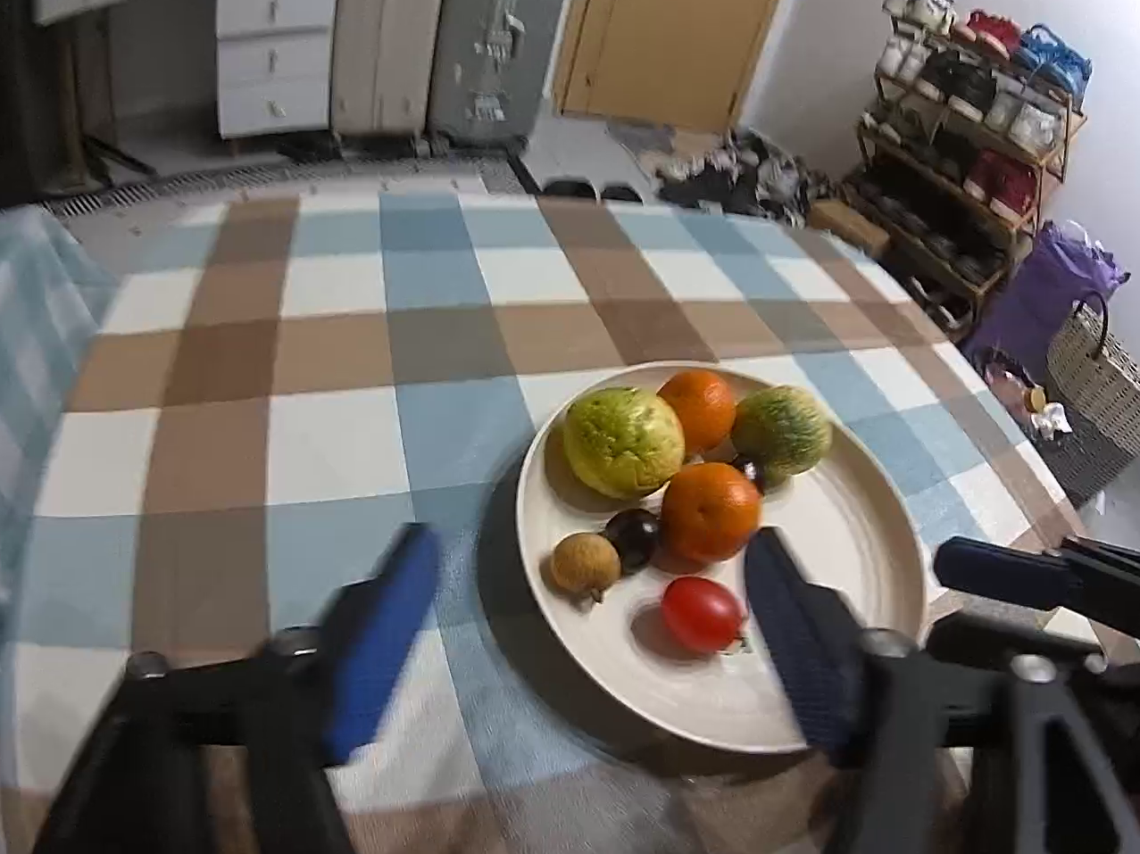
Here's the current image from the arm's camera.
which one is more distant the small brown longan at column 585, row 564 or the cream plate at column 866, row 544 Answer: cream plate
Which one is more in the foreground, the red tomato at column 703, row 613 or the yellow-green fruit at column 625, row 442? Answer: red tomato
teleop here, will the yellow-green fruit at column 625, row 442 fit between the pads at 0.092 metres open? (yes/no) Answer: Yes
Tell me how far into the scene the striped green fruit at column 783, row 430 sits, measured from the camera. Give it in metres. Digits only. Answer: 0.249
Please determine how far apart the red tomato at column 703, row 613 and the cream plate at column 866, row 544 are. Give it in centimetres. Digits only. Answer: 12.2
